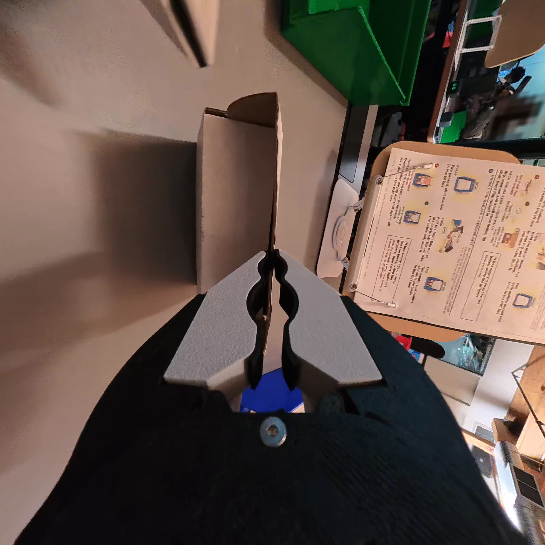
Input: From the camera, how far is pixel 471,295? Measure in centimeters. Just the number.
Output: 41.4
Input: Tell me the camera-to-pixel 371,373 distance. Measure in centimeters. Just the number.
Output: 6.5
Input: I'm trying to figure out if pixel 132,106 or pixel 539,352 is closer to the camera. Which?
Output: pixel 132,106
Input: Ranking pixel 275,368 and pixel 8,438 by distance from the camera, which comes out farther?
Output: pixel 275,368
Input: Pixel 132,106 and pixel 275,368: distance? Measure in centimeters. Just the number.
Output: 46.5
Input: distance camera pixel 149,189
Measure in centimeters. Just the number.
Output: 21.0
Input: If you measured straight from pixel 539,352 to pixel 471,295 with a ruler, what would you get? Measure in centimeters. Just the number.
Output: 715.5
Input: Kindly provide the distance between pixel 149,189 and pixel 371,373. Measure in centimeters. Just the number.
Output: 22.8
